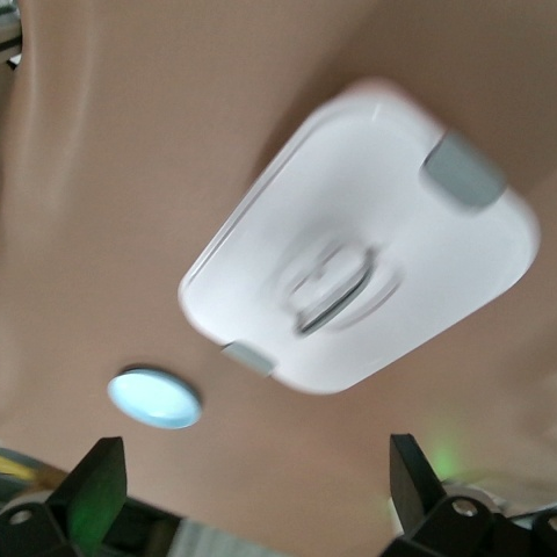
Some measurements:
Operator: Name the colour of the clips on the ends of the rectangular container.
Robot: Grey
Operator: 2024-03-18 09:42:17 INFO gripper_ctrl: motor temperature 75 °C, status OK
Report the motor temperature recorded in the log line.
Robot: The motor temperature recorded is 75 °C.
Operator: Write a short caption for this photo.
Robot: A lidded white container and a small round pale blue object sit on a brown surface in front of a black gripper.
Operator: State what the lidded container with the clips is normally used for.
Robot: It is normally used for storing things, such as food, with the lid clipped shut.
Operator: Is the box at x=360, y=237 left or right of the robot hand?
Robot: right
